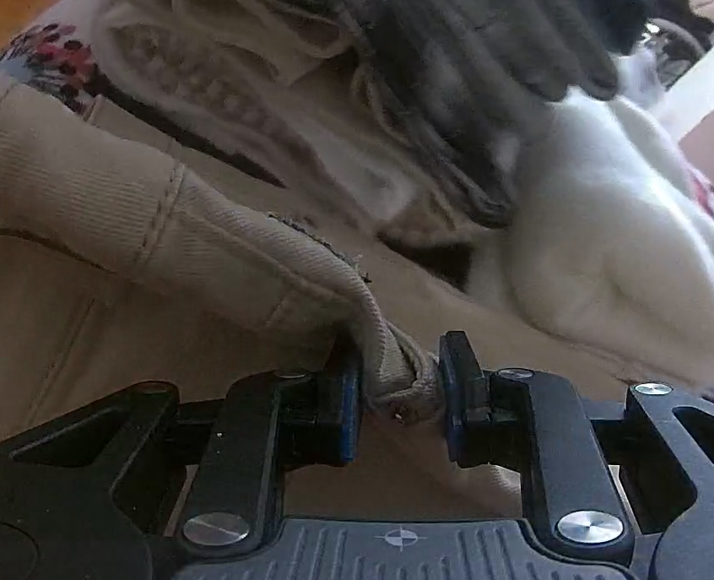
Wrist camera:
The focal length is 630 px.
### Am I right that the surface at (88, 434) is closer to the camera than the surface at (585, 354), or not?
Yes.

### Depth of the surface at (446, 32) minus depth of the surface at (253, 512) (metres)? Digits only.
0.176

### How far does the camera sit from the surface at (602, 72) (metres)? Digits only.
0.260

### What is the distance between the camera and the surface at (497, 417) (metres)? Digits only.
0.104

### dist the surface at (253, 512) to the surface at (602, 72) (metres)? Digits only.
0.258

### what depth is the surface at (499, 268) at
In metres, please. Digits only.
0.359

